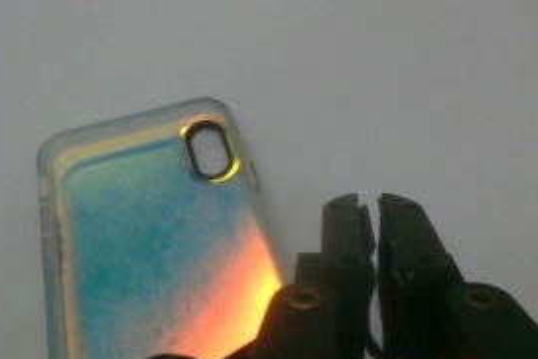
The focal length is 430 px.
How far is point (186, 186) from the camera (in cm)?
16.6
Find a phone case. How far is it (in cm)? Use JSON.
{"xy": [162, 279], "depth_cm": 14.6}
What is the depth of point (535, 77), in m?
0.213
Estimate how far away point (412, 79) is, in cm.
20.6
